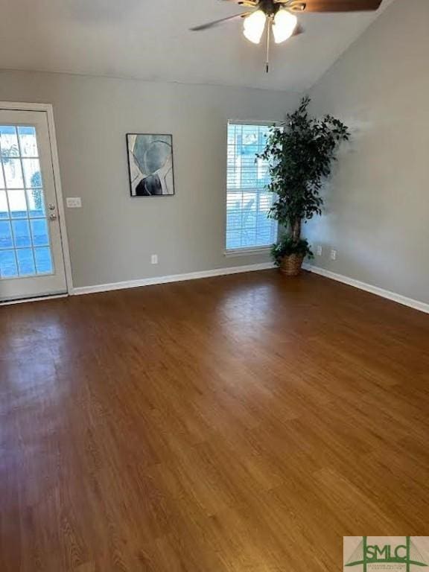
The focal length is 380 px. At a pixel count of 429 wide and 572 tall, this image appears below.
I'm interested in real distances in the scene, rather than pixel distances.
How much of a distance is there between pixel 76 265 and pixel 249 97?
10.1 feet

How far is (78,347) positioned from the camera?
3342mm

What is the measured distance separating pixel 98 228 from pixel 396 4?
3.97m

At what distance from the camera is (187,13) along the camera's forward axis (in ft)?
11.5

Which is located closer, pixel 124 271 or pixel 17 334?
pixel 17 334

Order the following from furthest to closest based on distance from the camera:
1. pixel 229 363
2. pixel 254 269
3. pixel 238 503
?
1. pixel 254 269
2. pixel 229 363
3. pixel 238 503

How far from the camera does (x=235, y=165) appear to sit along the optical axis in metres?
5.18

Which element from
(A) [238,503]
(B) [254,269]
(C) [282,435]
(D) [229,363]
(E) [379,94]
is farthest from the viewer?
(B) [254,269]

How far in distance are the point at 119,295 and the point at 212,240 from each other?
1.49 metres

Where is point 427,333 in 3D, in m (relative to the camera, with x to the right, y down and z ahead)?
(1.99, 0.44, 3.58)

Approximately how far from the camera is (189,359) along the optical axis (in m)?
3.12

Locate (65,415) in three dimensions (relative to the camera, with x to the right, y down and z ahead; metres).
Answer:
(-0.94, 0.82, 2.43)

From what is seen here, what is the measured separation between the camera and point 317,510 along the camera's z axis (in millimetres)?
1751

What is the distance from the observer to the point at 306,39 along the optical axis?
4234 millimetres

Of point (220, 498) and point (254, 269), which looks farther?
point (254, 269)

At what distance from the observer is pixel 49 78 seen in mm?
4016

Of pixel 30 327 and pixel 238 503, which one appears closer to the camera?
pixel 238 503

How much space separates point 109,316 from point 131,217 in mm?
1373

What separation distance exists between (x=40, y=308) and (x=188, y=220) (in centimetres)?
210

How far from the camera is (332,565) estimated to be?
59.3 inches

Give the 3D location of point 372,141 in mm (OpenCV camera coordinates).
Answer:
(1828, -1673, 4441)

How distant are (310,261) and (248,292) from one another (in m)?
1.46

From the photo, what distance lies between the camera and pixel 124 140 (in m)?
4.48
